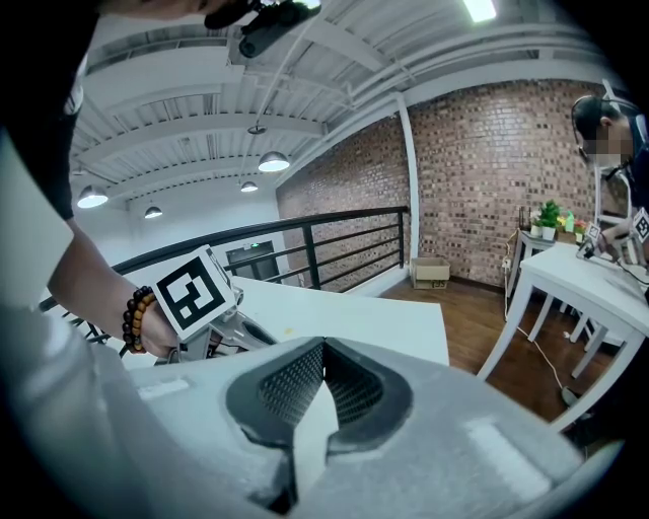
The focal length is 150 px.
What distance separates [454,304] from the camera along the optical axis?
1.27 m

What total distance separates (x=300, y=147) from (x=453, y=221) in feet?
12.69

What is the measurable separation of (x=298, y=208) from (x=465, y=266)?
4.27 meters

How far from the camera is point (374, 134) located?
73.31 inches

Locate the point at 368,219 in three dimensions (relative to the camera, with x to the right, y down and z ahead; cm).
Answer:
(68.7, -76.7, 252.1)

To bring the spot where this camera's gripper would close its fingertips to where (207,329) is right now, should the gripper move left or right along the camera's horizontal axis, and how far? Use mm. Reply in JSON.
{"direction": "left", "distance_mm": 112}

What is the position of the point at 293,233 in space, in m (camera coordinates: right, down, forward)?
(-1.226, -1.061, 5.196)

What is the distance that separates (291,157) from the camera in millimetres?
3868

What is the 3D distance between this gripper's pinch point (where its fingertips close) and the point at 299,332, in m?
0.19

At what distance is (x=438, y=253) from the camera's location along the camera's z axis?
5.726 ft

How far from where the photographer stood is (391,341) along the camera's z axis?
226mm

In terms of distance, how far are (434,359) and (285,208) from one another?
18.865 ft

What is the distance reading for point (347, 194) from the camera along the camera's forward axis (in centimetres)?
272.7

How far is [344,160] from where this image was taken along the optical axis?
2.50 m

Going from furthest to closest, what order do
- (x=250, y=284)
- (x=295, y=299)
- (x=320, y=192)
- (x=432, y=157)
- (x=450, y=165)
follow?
(x=320, y=192) → (x=432, y=157) → (x=450, y=165) → (x=250, y=284) → (x=295, y=299)

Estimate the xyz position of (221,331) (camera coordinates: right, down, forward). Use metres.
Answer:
(-0.110, 0.070, 0.130)

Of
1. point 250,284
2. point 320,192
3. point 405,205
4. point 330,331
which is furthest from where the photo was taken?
point 320,192

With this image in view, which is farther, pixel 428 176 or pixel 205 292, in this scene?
pixel 428 176

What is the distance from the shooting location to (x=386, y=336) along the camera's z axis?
0.784 ft

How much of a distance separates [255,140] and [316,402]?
163.76 inches

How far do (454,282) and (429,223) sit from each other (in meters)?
0.83

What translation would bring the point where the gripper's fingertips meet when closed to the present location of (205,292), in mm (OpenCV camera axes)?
(-109, -26, 13)

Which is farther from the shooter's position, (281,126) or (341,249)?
(341,249)

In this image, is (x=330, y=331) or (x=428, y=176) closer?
(x=330, y=331)

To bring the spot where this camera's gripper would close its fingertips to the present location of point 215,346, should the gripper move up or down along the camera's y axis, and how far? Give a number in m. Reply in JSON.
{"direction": "down", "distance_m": 0.037}

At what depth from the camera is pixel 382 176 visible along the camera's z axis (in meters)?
2.05

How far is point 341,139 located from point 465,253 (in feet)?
8.97
